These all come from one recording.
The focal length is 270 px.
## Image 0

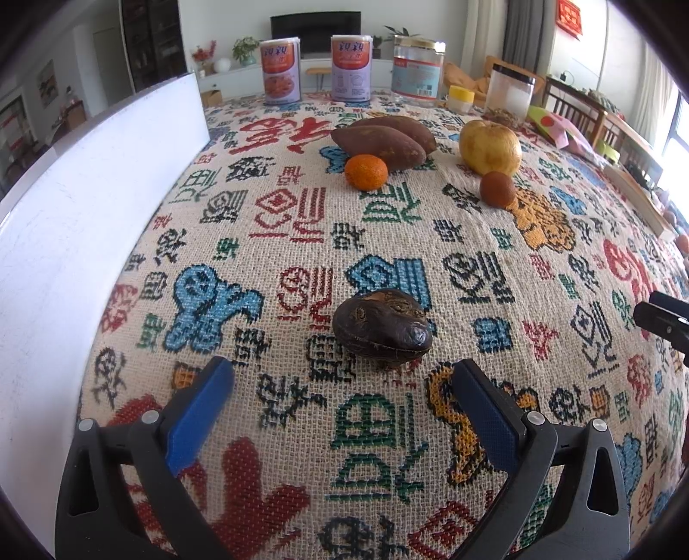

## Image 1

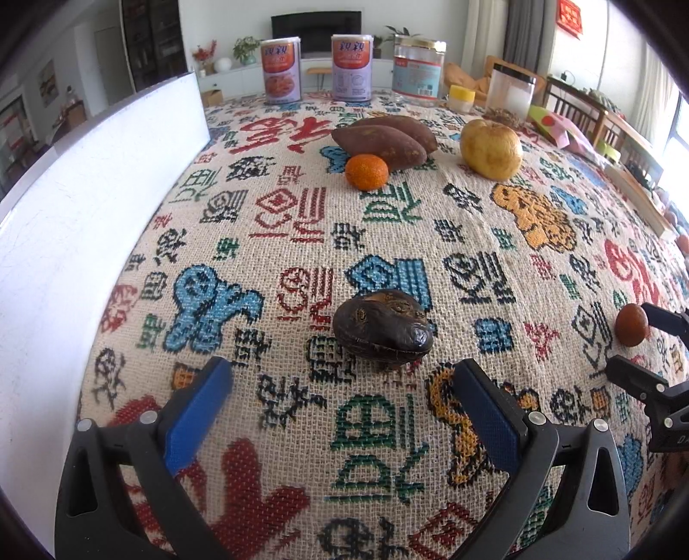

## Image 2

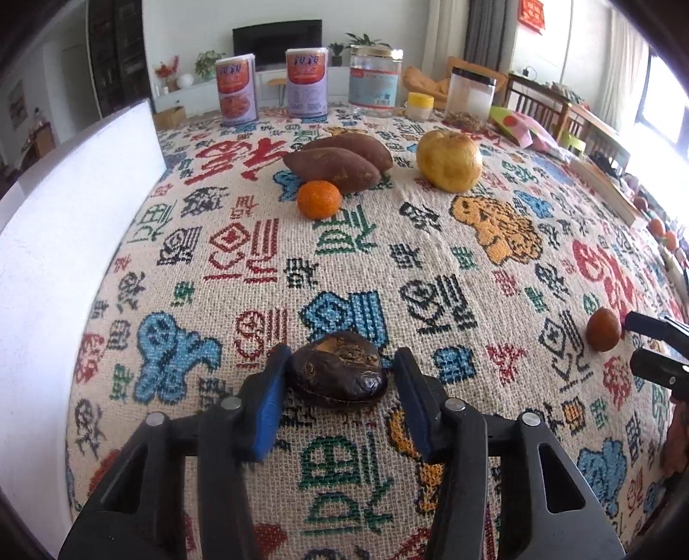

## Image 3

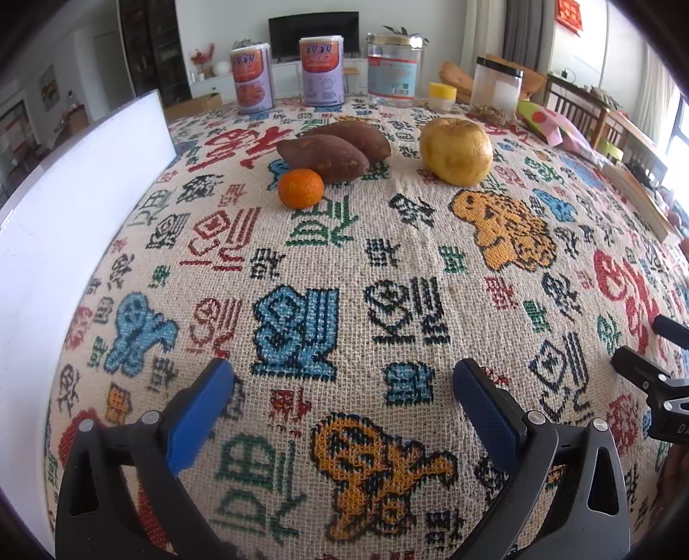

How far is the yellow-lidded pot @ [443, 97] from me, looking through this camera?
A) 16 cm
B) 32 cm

B

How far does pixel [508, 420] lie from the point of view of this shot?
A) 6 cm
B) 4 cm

A

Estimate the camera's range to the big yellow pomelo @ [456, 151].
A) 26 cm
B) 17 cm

B

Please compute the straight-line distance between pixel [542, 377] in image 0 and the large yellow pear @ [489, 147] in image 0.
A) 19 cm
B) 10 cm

A

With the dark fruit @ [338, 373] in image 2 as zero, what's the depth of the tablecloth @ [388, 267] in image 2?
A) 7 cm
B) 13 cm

A

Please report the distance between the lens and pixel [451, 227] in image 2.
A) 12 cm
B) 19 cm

B

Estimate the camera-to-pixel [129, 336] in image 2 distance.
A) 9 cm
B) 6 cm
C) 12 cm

C

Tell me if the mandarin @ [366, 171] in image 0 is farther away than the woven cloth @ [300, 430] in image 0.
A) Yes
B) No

A

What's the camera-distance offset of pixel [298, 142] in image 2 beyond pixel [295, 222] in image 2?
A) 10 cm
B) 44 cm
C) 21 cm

A

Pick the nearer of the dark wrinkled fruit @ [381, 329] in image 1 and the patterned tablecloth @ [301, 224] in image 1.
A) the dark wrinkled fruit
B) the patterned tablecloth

A

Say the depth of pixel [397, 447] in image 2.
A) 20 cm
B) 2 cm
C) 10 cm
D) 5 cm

C

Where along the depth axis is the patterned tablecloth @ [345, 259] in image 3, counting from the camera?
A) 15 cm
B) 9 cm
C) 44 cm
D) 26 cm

A

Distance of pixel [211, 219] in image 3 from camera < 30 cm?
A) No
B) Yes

B

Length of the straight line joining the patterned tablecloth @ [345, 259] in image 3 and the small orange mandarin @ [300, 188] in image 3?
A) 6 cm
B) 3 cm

A

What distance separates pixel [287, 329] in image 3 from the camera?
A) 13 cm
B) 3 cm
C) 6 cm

A

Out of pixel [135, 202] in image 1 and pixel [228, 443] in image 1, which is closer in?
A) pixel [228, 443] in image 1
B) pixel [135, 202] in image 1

A

